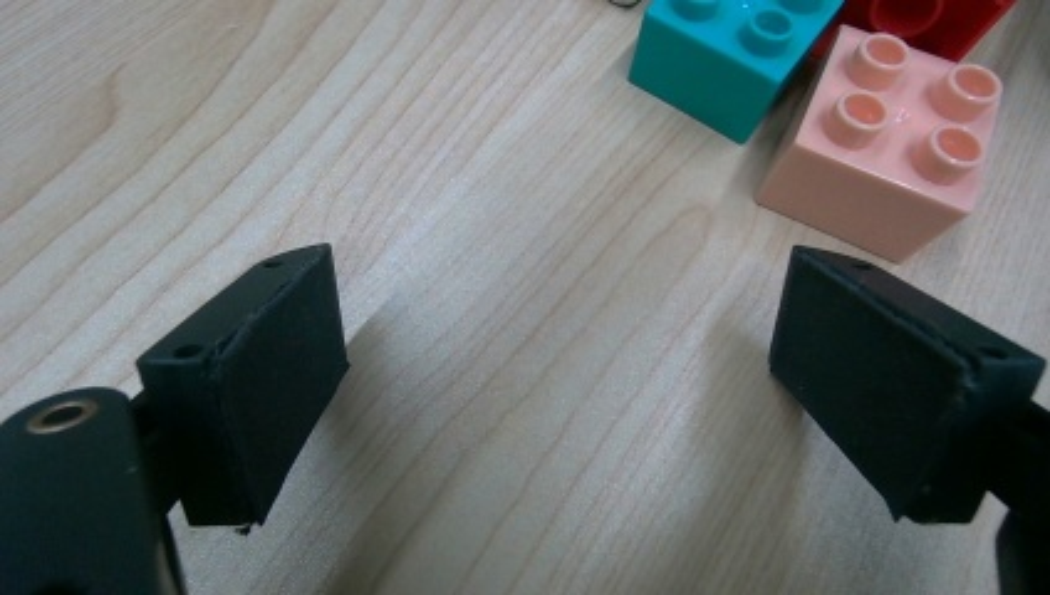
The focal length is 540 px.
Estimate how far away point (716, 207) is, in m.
0.12
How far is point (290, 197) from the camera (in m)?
0.12
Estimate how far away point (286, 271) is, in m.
0.08
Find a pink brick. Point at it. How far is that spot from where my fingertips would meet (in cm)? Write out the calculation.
Where the fingertips would meet: at (548, 274), depth ≈ 10.8 cm
Pink brick: at (885, 142), depth ≈ 10.0 cm
Forward = object depth - fingertip depth = 10.0 - 10.8 = -0.8 cm
Right of the fingertips ≈ 6.3 cm
Down from the fingertips ≈ -2.4 cm
Straight-line distance = sqrt(forward^2 + right^2 + down^2) = sqrt((-0.8)^2 + 6.3^2 + (-2.4)^2) = 6.8 cm
